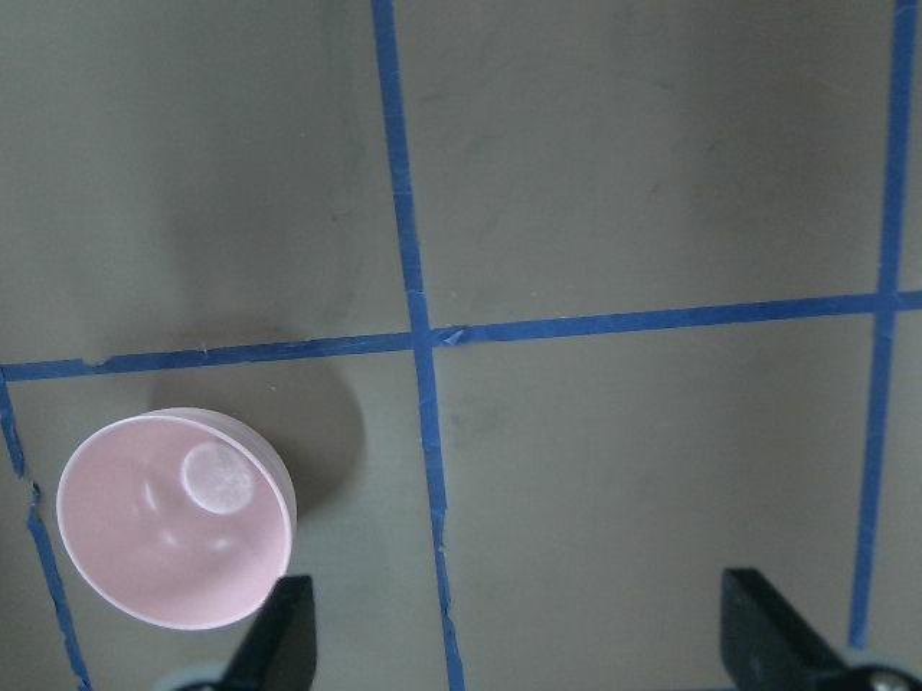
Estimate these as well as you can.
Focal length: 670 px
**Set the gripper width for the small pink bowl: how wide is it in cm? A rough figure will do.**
12 centimeters.

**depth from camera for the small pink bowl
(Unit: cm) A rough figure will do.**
39 centimeters.

